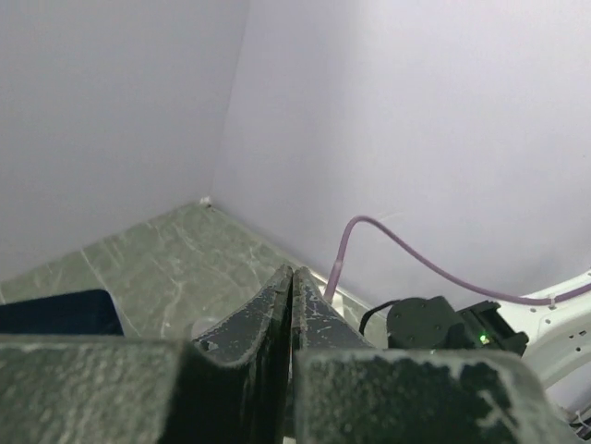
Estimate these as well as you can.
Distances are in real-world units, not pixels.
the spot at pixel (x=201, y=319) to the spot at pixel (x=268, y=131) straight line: 0.45 metres
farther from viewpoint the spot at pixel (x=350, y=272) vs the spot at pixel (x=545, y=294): the spot at pixel (x=350, y=272)
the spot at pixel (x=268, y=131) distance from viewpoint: 0.95 metres
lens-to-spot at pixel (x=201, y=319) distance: 0.75 metres
